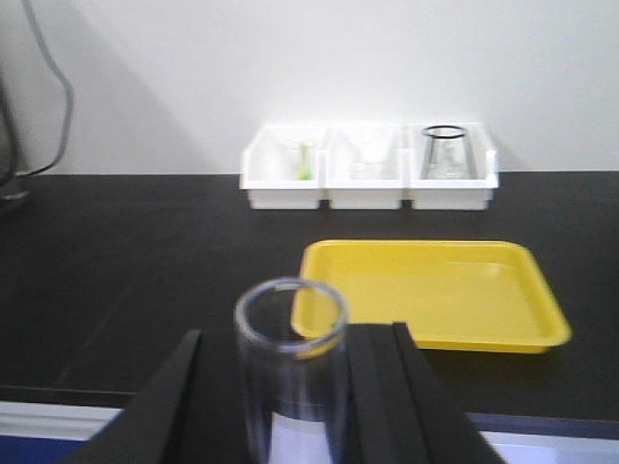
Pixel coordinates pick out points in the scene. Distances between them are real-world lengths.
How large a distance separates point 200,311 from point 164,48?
0.662m

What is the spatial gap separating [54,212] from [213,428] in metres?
1.177

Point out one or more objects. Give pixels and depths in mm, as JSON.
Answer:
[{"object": "tray", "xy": [431, 290], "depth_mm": 839}]

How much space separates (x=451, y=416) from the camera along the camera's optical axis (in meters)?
0.093

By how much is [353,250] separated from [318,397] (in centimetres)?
81.9

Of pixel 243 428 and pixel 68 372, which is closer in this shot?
pixel 243 428

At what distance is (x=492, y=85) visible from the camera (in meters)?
1.187

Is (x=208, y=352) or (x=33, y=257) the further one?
(x=33, y=257)

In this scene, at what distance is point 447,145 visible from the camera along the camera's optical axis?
1.118 metres

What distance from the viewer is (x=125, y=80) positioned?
125.3 centimetres

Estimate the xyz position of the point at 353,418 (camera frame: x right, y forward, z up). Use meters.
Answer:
(0.007, 0.094, -0.030)

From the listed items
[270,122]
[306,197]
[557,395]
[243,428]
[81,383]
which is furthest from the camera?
[270,122]

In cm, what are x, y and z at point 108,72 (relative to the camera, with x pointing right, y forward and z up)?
(-43.5, 125.0, 34.7)

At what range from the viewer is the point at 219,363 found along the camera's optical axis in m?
0.108

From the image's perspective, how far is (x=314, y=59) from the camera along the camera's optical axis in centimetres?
119.7

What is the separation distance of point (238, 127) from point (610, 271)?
2.553 feet

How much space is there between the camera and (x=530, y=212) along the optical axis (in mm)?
1063

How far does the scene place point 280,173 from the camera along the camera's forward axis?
1.241 m
